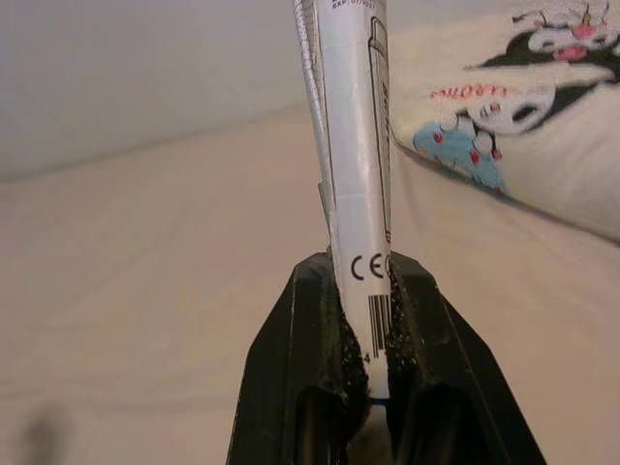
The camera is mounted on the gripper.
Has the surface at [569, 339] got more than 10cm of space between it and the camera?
yes
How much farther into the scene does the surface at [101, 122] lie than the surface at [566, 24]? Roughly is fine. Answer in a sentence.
Along the optical axis, the surface at [101, 122] lies beyond the surface at [566, 24] by 23cm.
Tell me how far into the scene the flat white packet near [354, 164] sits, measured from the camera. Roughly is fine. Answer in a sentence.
The distance between the camera and the flat white packet near [354, 164] comes out to 7cm.
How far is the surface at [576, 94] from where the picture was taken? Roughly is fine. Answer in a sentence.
Relative to the camera, the surface at [576, 94] sits at a depth of 37cm.
